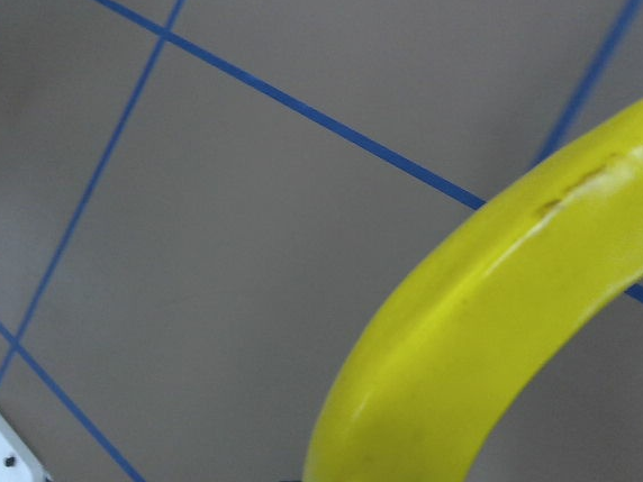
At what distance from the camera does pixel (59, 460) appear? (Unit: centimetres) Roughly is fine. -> 57 centimetres
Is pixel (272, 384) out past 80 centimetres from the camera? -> No
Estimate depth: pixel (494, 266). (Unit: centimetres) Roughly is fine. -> 10 centimetres
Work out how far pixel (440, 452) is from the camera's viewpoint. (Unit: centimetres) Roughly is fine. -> 11 centimetres
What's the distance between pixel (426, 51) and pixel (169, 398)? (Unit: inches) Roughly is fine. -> 16 inches
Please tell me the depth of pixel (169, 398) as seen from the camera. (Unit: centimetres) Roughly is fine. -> 51 centimetres
